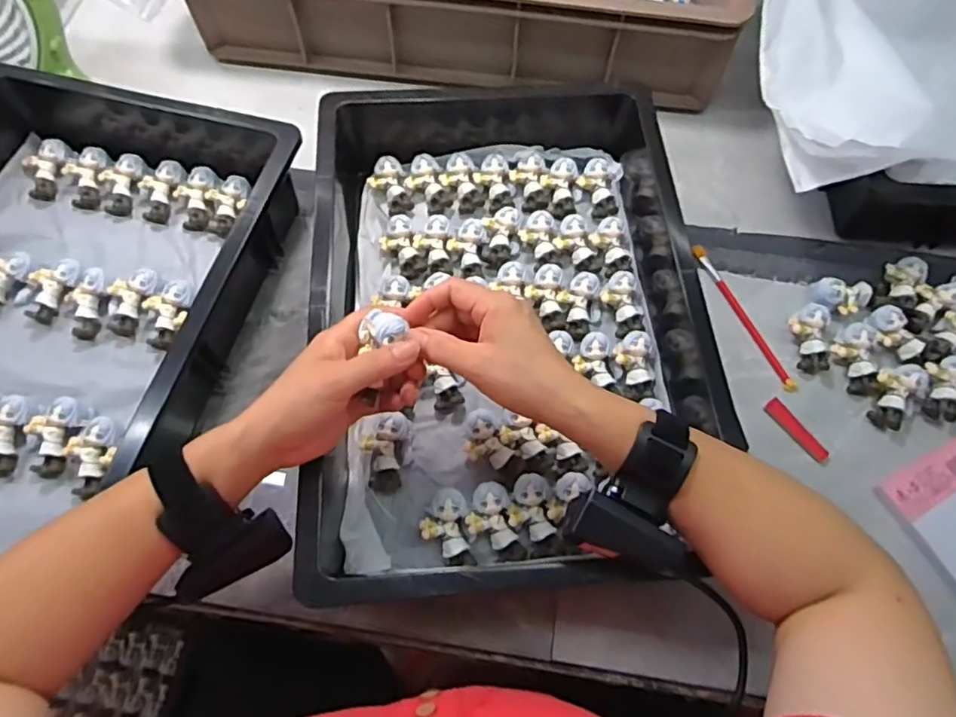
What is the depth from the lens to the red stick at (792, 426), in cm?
53.5
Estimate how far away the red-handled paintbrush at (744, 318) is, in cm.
58.1
